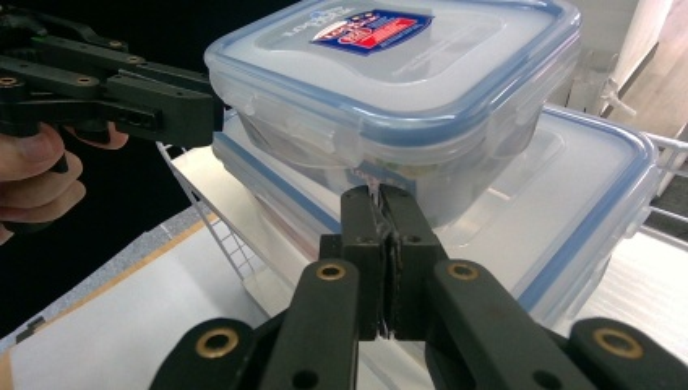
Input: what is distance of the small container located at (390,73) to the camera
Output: 11.5cm.
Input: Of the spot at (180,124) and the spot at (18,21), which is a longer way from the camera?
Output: The spot at (18,21).
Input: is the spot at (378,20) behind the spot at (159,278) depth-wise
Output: No.
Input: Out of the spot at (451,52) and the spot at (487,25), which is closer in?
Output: The spot at (451,52).
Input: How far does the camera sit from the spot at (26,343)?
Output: 45.0cm.
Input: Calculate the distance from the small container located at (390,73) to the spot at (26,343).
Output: 58.5cm.
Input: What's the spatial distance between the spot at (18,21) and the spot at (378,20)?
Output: 17.2cm.
